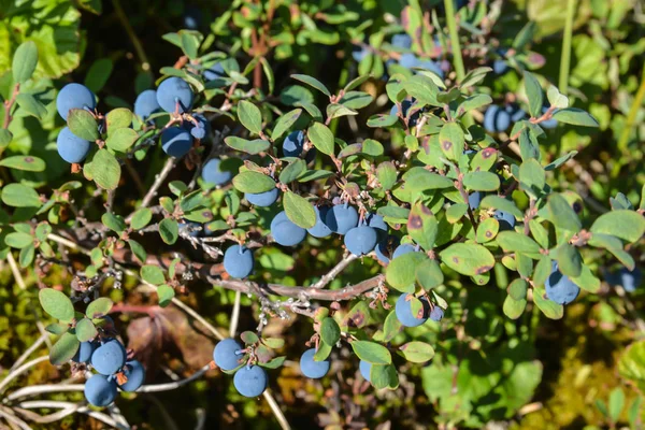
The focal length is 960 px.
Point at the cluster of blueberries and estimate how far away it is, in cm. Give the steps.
Pixel: (109, 370)
Endpoints: (90, 341), (123, 390)
Apparent span = sqrt((123 - 90)**2 + (390 - 341)**2) = 59 px
True span ~ 1.7 cm
Depth = focal length * true span / apparent span = 960 * 1.7 / 59 = 27.7 cm
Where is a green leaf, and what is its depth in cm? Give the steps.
Pixel: (468, 258)
Endpoints: (439, 254), (493, 262)
Apparent span = sqrt((493 - 439)**2 + (262 - 254)**2) = 55 px
True span ~ 1.4 cm
Depth = focal length * true span / apparent span = 960 * 1.4 / 55 = 24.4 cm
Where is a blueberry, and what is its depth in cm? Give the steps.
Pixel: (560, 287)
Endpoints: (552, 266), (570, 302)
Apparent span = sqrt((570 - 552)**2 + (302 - 266)**2) = 40 px
True span ~ 1.0 cm
Depth = focal length * true span / apparent span = 960 * 1.0 / 40 = 24.0 cm
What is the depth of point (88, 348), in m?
0.264
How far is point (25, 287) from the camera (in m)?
0.342
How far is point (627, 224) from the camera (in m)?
0.229
